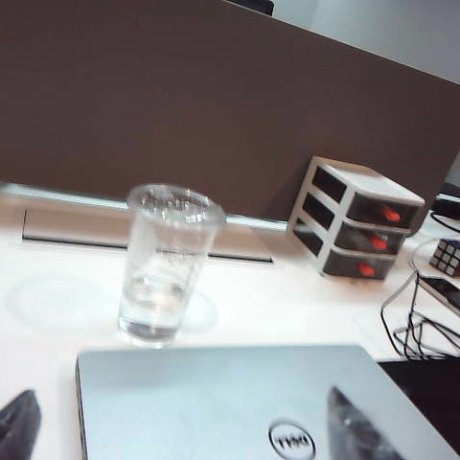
<question>If someone said the camera shows the cup on the gripper's left, would you agree or disagree?</question>
<answer>agree</answer>
<question>If a gradient fades the image to black at its bottom edge, which of the laptop or the cup would be dimmed more?</question>
<answer>the laptop</answer>
<question>After a horizontal flip of the picture, which one should I tell a viewer is the leftmost, the cup or the laptop?</question>
<answer>the laptop</answer>
<question>Which of the cup or the laptop would a wiper moving upward from the image's bottom border reach sooner?</question>
<answer>the laptop</answer>
